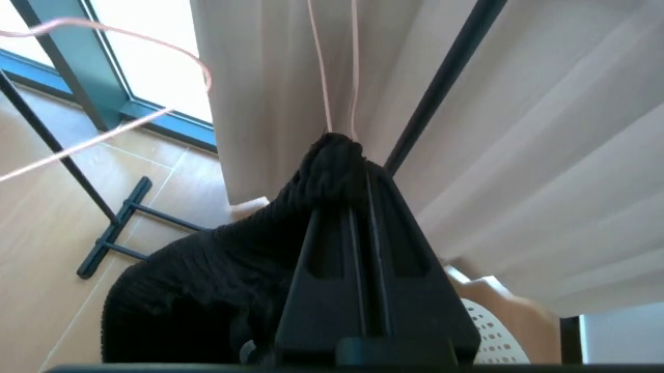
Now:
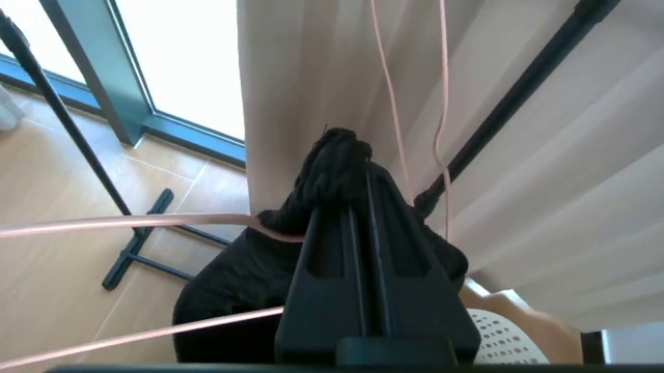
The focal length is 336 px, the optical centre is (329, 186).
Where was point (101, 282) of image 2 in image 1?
[76, 270]
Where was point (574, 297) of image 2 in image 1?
[551, 284]
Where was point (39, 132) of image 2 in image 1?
[14, 119]
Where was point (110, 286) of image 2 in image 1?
[85, 275]
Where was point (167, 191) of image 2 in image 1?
[145, 179]
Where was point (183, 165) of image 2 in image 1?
[162, 152]
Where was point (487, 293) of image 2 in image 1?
[467, 280]
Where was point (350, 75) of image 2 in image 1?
[311, 57]
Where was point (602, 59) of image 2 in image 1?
[559, 38]
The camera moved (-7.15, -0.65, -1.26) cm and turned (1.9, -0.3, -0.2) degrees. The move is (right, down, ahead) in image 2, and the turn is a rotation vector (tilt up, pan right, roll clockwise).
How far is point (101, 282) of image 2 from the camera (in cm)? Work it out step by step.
Same point in image 1: (76, 270)
Lens distortion: small
Corrected for the turn = (76, 270) rotated by (-1.9, 0.3, 0.2) degrees = (76, 281)
Parallax in x = 76 - 101 = -25 px
Pixels from centre = 76 - 329 = -253 px
Depth = (focal length * move right - pixels from centre * move ahead) / parallax = (336 * (-7.15) - (-253) * (-1.26)) / (-25) = (-2402.4 - 318.78) / (-25) = -2721.18 / (-25) = 108.8 cm
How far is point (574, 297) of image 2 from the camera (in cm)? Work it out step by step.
Same point in image 1: (551, 284)
Lens distortion: small
Corrected for the turn = (551, 284) rotated by (-1.9, 0.3, 0.2) degrees = (555, 297)
Parallax in x = 555 - 574 = -19 px
Pixels from centre = 555 - 329 = 226 px
Depth = (focal length * move right - pixels from centre * move ahead) / parallax = (336 * (-7.15) - 226 * (-1.26)) / (-19) = (-2402.4 - (-284.76)) / (-19) = -2117.64 / (-19) = 111.5 cm
